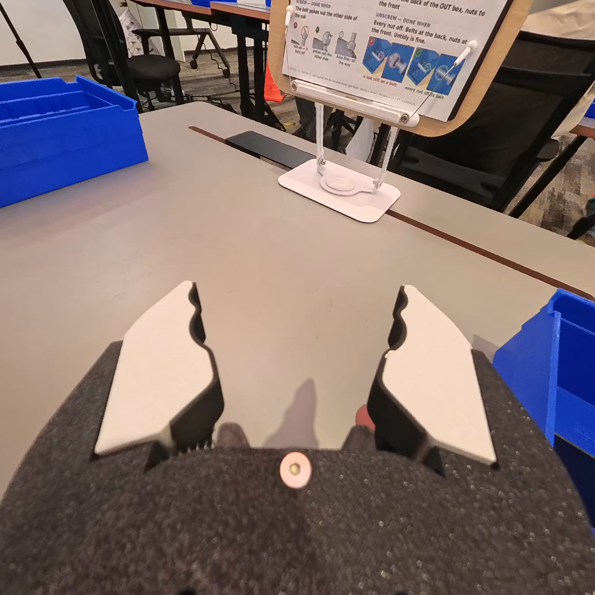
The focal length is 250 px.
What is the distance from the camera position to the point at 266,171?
0.547 meters

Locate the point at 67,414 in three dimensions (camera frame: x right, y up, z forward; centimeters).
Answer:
(-5.7, -2.9, 6.2)

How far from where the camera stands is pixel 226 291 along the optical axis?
1.085 feet

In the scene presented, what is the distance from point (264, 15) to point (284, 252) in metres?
2.023

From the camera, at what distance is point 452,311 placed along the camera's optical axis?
34.3cm

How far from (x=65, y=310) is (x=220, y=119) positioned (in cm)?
68.0

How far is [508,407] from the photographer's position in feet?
0.216

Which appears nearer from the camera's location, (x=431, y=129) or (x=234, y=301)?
(x=234, y=301)

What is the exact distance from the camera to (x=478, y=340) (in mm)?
316

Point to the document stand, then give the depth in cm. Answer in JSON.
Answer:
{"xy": [338, 193], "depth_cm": 49.9}

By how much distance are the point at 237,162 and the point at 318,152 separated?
18.1 cm

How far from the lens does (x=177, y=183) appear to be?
1.594ft

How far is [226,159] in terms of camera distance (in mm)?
565

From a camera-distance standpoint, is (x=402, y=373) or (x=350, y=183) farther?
(x=350, y=183)

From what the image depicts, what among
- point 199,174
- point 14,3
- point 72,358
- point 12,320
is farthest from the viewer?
point 14,3

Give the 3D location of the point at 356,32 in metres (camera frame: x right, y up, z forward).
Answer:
(0.080, 0.360, 0.338)

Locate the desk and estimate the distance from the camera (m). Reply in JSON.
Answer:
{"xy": [257, 257], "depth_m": 0.376}

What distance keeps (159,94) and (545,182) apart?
9.210 ft

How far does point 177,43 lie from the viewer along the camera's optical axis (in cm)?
418.4
